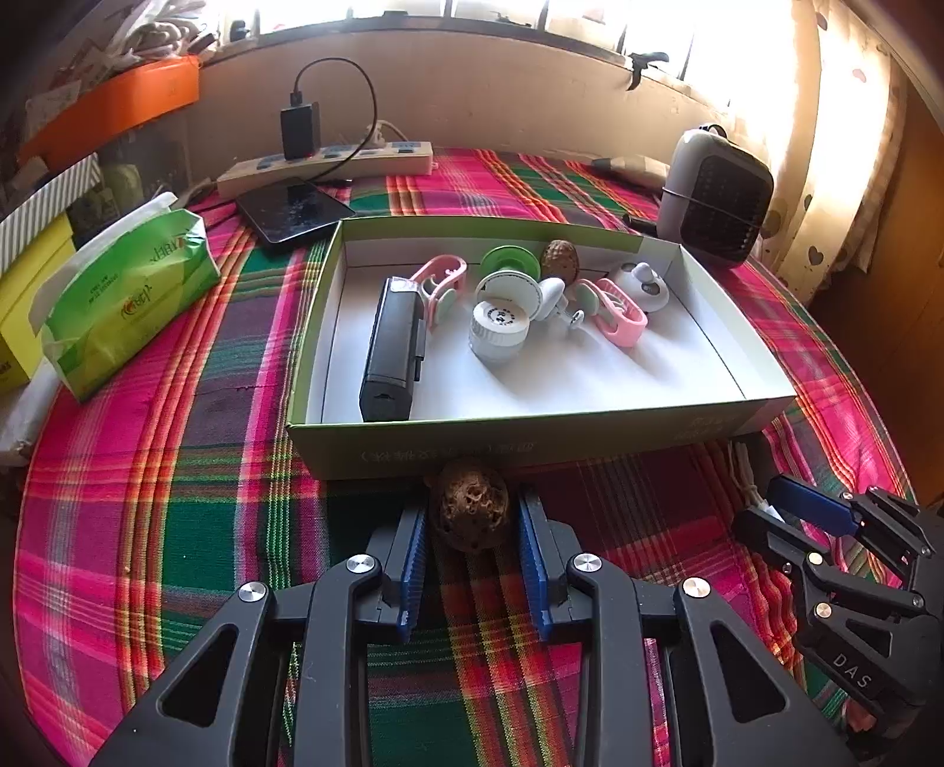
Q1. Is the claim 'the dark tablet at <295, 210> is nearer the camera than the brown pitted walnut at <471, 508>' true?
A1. No

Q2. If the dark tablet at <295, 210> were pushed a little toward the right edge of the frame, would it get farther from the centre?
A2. No

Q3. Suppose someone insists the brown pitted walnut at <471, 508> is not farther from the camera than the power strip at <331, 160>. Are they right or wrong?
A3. Right

